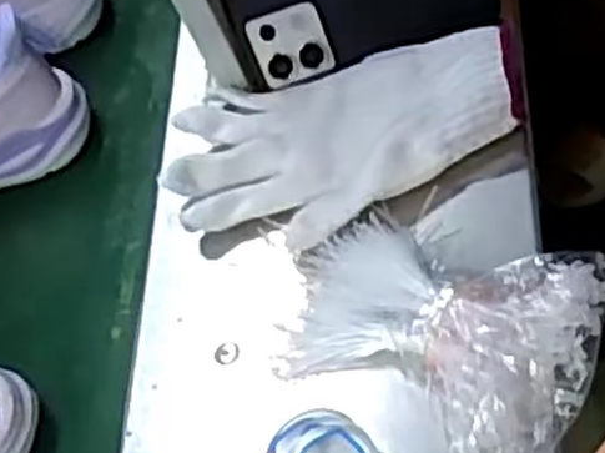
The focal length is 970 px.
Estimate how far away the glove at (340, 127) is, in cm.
58.2
